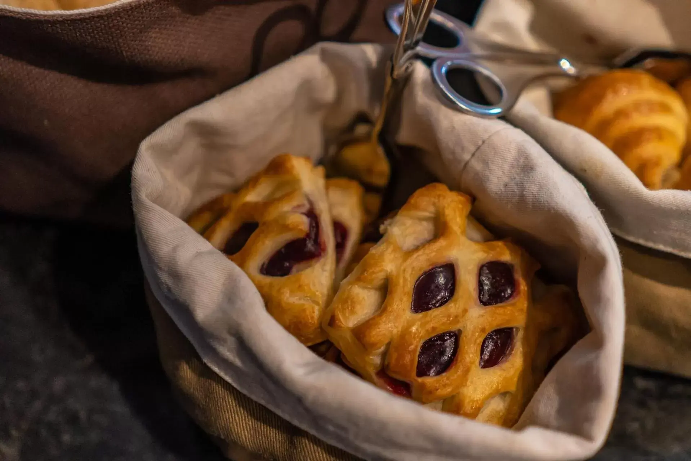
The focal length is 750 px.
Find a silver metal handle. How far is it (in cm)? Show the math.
Pixel: (463, 101)
Endpoints: (432, 65), (506, 111)
Span in pixels = √((506 − 432)² + (111 − 65)²) = 87 px
True span ≈ 4.2 cm
Depth = focal length × true span / span in pixels = 750 × 4.2 / 87 = 36.2 cm
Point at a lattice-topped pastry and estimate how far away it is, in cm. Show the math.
Pixel: (448, 314)
Endpoints: (363, 258), (544, 372)
Span in pixels = √((544 − 363)² + (372 − 258)²) = 214 px
True span ≈ 9.2 cm
Depth = focal length × true span / span in pixels = 750 × 9.2 / 214 = 32.2 cm
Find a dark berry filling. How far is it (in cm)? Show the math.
Pixel: (295, 251)
Endpoints: (269, 276), (319, 229)
Span in pixels = √((319 − 269)² + (276 − 229)²) = 69 px
True span ≈ 3.1 cm
Depth = focal length × true span / span in pixels = 750 × 3.1 / 69 = 33.7 cm
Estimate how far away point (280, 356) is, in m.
0.289
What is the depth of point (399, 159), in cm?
41.1
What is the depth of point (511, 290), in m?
0.333
